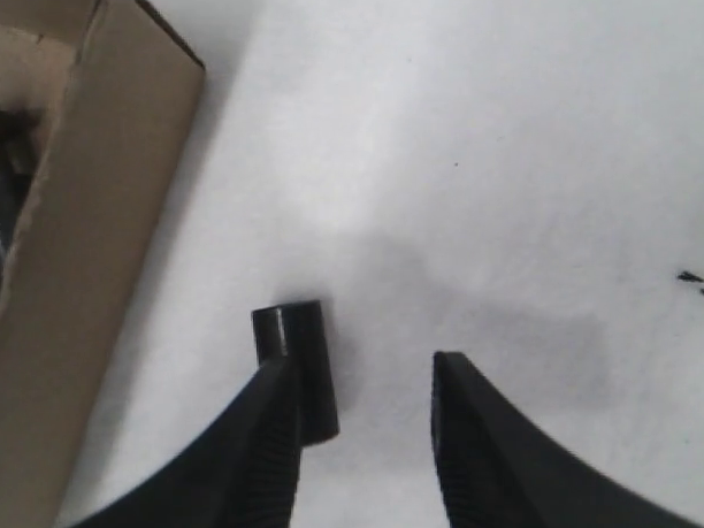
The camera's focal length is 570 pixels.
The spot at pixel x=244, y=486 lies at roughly 74 mm from the camera.
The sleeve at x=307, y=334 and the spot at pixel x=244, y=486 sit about 65 mm from each other.
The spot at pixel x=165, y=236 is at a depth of 158 mm.
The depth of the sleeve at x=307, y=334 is 138 mm.
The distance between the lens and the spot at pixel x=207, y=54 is 160 mm.
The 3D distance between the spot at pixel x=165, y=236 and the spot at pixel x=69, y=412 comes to 50 mm.
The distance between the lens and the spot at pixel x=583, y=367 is 148 mm.
